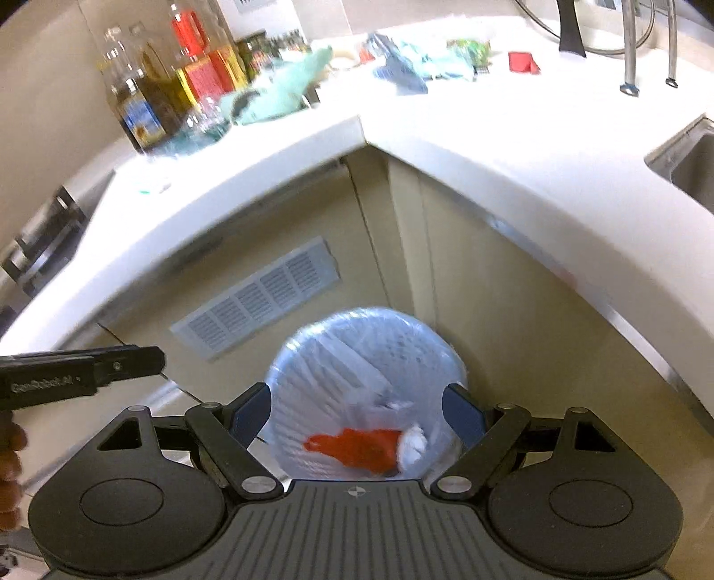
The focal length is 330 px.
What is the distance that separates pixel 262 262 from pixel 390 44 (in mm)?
307

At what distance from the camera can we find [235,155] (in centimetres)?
31.3

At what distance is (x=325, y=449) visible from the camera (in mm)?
444

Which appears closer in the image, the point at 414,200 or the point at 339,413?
the point at 414,200

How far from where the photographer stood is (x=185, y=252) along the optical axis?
13.01 inches

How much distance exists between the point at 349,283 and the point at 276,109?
10.29 inches

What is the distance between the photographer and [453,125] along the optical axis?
233mm

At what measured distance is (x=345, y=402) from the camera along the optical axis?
0.542 meters

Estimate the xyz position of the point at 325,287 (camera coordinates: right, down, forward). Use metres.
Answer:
(-0.041, -0.029, 0.466)

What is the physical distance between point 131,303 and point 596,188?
44.7 cm

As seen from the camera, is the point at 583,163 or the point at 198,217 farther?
the point at 198,217

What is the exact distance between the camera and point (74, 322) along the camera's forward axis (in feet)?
0.909

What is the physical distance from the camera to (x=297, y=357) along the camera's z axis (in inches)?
17.67

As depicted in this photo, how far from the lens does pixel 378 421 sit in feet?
1.753

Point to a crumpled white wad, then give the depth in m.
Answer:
(412, 446), 0.494 m

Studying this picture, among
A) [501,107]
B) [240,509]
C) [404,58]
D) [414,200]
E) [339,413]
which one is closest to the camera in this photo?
[240,509]

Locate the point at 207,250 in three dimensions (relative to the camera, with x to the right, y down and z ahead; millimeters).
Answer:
(-163, -64, 341)

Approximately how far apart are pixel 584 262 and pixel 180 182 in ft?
1.253
